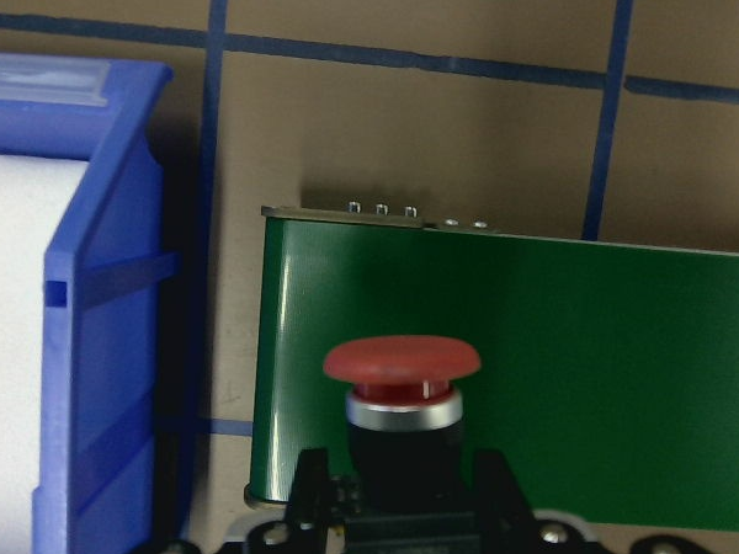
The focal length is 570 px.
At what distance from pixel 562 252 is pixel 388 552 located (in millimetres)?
198

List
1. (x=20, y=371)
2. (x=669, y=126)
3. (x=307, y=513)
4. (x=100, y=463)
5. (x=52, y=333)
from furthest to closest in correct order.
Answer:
1. (x=669, y=126)
2. (x=20, y=371)
3. (x=100, y=463)
4. (x=52, y=333)
5. (x=307, y=513)

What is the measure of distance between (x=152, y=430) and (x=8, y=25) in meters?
0.259

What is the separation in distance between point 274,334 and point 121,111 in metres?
0.130

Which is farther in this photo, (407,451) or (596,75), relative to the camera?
(596,75)

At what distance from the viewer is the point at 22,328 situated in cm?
32.4

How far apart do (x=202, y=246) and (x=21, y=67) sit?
0.132m

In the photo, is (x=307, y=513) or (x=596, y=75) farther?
(x=596, y=75)

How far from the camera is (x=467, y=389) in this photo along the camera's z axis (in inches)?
11.70

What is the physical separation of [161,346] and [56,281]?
5.93 inches

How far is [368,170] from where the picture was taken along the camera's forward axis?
1.146 ft

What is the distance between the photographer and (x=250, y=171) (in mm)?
348

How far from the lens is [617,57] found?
0.344 metres

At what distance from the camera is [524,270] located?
0.290 meters

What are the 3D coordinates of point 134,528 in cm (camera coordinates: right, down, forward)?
(-14.0, 15.0, 33.8)

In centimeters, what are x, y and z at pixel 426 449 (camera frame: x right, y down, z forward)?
(1.3, 4.0, 13.1)

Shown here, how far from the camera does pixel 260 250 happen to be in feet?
1.162

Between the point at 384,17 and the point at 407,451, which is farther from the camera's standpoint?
the point at 384,17

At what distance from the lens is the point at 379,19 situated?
1.110 ft

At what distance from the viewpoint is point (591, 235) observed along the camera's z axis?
1.172 ft

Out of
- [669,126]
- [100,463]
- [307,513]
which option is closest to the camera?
[307,513]

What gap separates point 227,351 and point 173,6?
21.0 cm

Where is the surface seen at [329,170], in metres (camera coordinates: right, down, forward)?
(-0.024, -0.065, 0.349)
